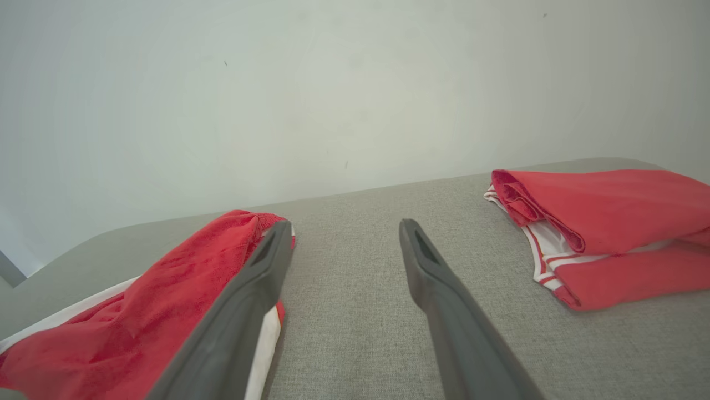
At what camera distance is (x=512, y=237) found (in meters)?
0.261

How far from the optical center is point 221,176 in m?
0.635

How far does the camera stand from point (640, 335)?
0.541 ft

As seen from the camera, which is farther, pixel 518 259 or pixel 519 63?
pixel 519 63

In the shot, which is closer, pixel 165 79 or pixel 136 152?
pixel 165 79

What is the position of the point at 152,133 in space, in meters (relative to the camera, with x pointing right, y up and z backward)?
(-0.462, 0.195, -0.604)

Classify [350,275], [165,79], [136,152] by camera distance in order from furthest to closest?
[136,152], [165,79], [350,275]

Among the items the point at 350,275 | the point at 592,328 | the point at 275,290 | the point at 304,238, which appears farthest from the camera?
the point at 304,238

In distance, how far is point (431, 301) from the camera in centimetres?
7.9

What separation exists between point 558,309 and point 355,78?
1.569 feet

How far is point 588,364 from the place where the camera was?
0.159 meters

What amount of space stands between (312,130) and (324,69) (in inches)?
4.52

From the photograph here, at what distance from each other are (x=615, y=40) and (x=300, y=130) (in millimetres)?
574

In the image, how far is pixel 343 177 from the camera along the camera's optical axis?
0.602 metres

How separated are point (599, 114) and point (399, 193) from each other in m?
0.420

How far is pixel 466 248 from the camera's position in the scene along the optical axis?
0.859ft

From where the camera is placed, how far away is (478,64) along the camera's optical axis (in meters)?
0.472

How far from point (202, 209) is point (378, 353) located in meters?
0.649

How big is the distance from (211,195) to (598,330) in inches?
28.40

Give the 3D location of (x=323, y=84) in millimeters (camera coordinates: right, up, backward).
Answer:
(-63, 259, -517)

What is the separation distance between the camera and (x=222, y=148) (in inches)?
23.67

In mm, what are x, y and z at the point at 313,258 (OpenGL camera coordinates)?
(-47, -41, -296)

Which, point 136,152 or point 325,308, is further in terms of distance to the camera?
point 136,152
